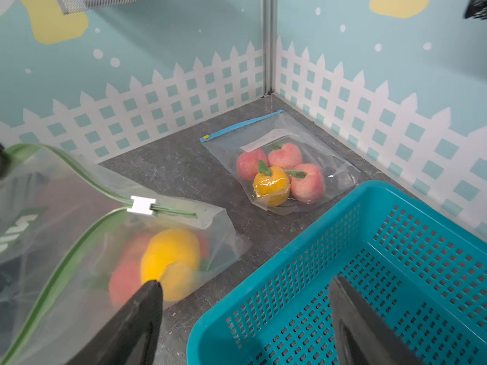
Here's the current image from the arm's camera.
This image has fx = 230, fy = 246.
1. What do the fingertips have to move, sideways, up/down and forward/back, to reach the teal basket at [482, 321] in inches?
Right 12.4 inches; down 8.7 inches; forward 5.2 inches
